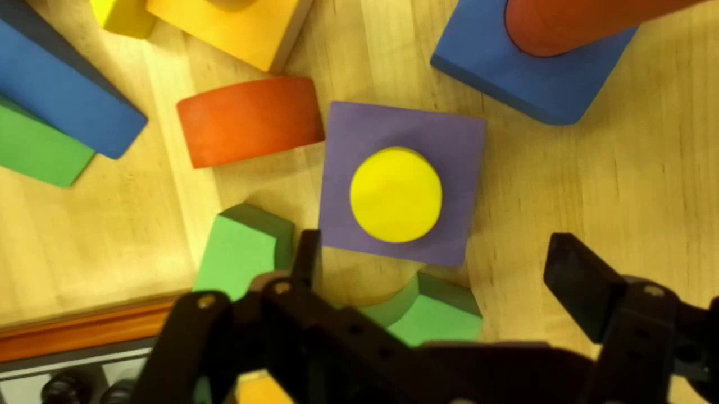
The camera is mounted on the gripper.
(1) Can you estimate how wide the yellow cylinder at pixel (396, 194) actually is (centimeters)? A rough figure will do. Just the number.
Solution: 4
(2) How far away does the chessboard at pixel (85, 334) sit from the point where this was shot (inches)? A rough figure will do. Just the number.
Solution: 11
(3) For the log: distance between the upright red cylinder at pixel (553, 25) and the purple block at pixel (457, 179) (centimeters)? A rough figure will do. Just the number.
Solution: 8
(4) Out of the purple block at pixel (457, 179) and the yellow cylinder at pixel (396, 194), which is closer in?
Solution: yellow cylinder
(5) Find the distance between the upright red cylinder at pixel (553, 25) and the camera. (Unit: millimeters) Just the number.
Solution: 144
